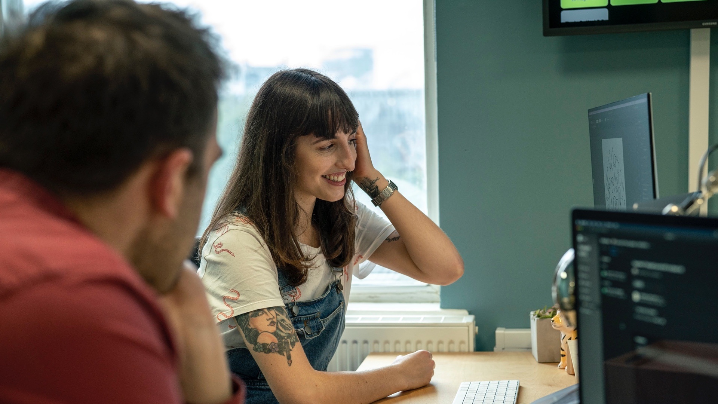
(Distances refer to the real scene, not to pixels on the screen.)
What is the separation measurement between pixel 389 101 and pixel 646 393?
5.36 feet

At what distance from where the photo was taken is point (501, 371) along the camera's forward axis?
1679 mm

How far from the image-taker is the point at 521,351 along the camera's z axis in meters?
1.98

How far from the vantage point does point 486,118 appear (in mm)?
2020

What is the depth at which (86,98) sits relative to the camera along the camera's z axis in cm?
50

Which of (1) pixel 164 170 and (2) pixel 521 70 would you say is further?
(2) pixel 521 70

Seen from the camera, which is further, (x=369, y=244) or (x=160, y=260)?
(x=369, y=244)

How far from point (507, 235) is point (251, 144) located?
0.97 m

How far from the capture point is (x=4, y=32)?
0.57 metres

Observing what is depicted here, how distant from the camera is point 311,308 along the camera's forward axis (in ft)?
4.99

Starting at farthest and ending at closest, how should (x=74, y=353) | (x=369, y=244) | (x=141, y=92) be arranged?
(x=369, y=244)
(x=141, y=92)
(x=74, y=353)

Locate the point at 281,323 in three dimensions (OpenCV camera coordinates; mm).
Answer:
(-168, 262, 1287)

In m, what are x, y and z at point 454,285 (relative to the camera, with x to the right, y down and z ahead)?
(0.33, 0.29, 2.07)

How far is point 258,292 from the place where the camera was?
1.30 m

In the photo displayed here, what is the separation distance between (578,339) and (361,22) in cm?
168

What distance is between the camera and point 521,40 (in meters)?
1.99

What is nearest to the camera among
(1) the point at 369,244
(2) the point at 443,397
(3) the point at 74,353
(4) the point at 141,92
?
(3) the point at 74,353

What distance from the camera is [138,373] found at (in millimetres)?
463

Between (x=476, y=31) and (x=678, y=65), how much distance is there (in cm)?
65

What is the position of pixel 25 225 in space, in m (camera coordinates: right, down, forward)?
(-0.27, 0.02, 0.49)

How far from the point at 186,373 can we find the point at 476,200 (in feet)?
4.83

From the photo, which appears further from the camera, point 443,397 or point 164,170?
point 443,397

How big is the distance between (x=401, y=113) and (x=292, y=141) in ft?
2.64
